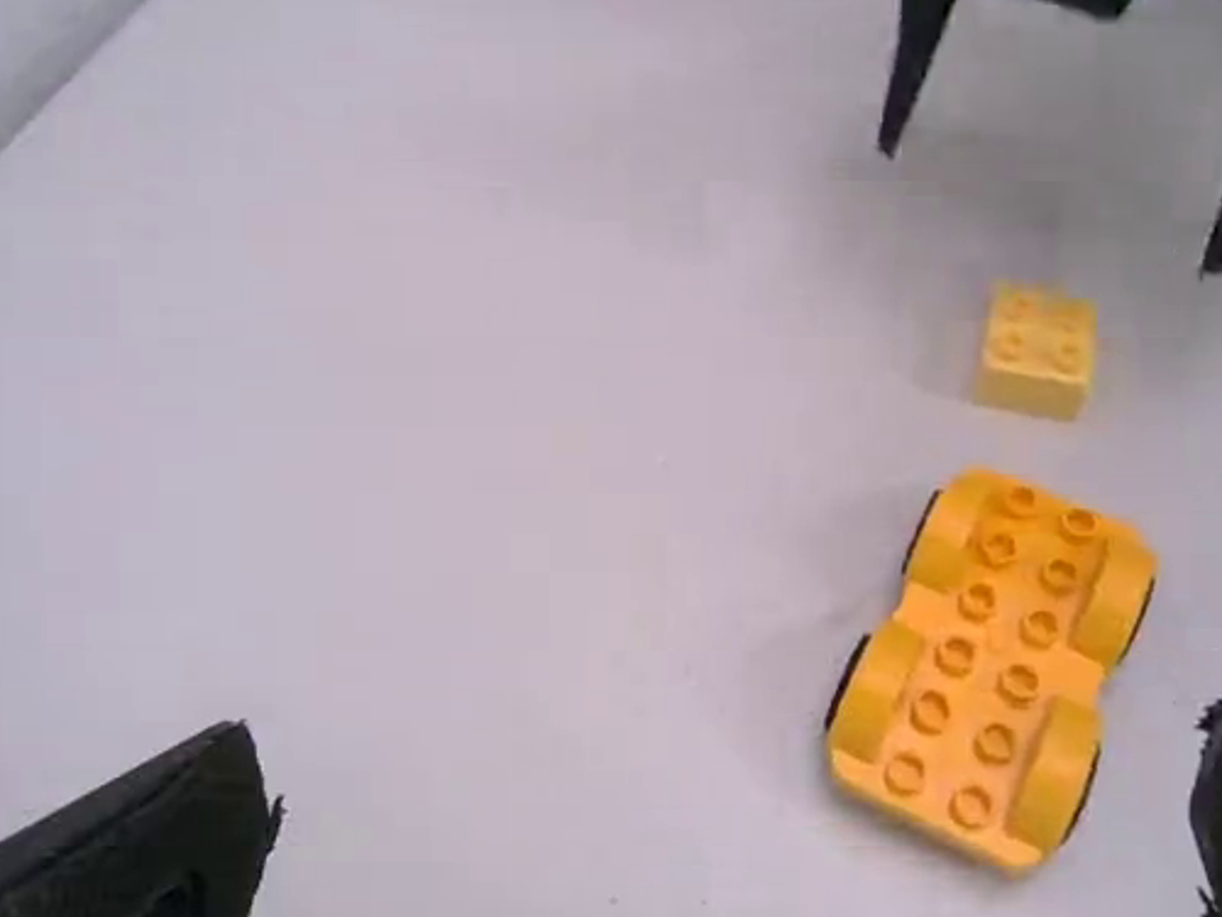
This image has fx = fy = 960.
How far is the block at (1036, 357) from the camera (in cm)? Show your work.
Physical size: about 4.0 cm
Opposite edges: (1028, 412), (1048, 289)
Size in pixels = sqrt((1048 - 1028)^2 + (412 - 289)^2) = 125 px
Depth = focal length * physical size / size in pixels = 960 * 4.0 / 125 = 30.7 cm
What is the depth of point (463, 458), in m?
0.30
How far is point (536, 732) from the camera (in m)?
0.25
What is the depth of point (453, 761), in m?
0.25
